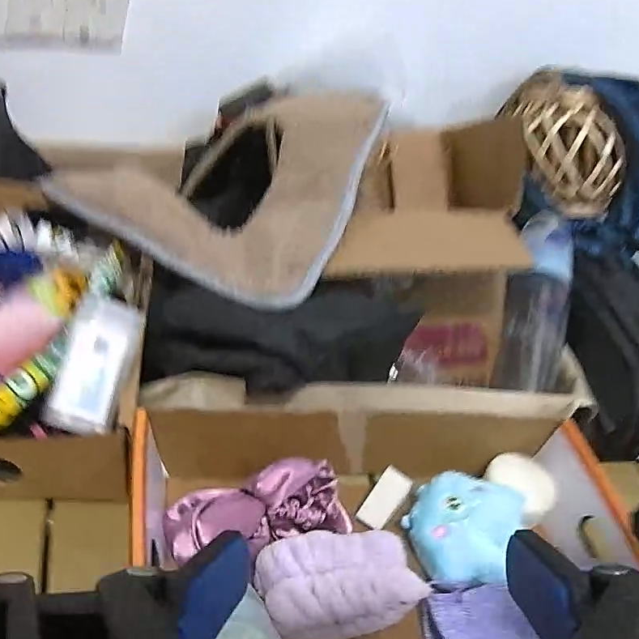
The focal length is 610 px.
1. To slide the blue plush toy toward the quilted lilac pouch, which way should I push it, right or left, from the camera's view?
[A] right
[B] left
B
2. Suppose the image is mirrored so that its top and bottom trade places. Is the blue plush toy then on the right or left side?
[A] right
[B] left
A
